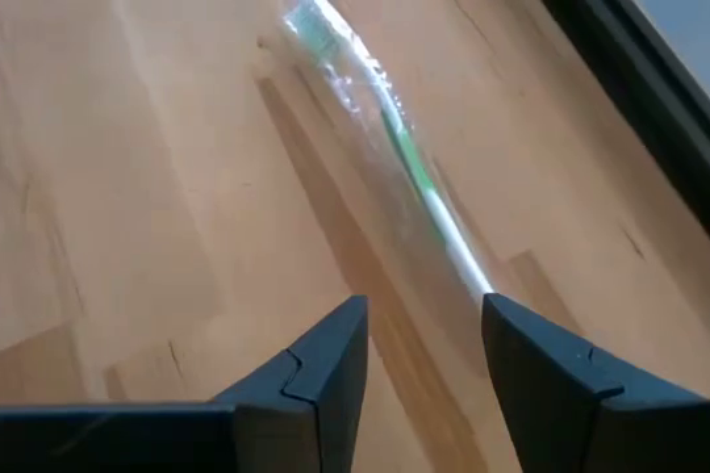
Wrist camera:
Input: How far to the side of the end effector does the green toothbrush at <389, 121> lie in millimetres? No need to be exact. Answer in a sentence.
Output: I'd say 11 millimeters left.
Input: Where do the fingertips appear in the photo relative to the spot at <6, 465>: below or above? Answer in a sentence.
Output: In the photo, the fingertips are above the spot at <6, 465>.
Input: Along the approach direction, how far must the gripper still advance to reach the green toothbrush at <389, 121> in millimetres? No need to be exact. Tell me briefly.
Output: Around 79 millimeters forward.
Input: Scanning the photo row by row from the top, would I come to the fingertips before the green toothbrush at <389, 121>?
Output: No.
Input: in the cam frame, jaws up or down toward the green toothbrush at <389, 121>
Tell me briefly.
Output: Up from the camera's view.
